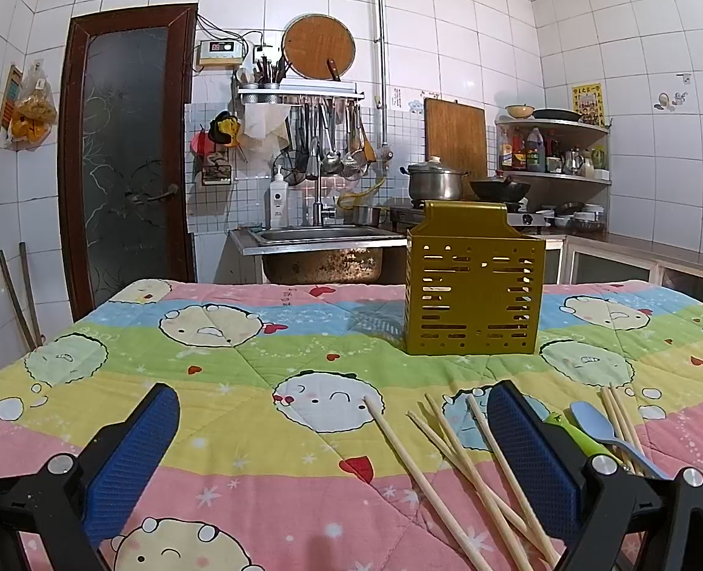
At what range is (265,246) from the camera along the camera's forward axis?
3.741ft

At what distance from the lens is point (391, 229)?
1688 mm

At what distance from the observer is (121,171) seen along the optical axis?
1.39 meters

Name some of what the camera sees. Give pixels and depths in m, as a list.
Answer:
- holder (476, 290): 0.381 m

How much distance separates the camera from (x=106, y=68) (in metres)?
1.23

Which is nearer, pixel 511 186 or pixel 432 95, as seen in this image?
pixel 511 186

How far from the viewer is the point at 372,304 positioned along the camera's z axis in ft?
1.78

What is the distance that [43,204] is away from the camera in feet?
4.11

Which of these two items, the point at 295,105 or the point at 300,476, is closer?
the point at 300,476

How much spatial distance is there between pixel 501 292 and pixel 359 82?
165.5 centimetres

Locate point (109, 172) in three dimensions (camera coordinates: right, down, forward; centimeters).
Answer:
(-107.6, -50.7, 137.1)

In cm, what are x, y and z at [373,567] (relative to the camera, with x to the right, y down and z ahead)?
(1.3, 14.2, 14.9)

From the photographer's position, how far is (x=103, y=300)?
4.879 ft

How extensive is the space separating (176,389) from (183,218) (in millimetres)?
1433

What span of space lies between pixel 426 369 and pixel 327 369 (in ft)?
0.32

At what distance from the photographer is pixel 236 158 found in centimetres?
155.0

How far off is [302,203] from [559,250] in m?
1.29

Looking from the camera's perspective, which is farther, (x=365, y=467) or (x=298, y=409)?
(x=298, y=409)
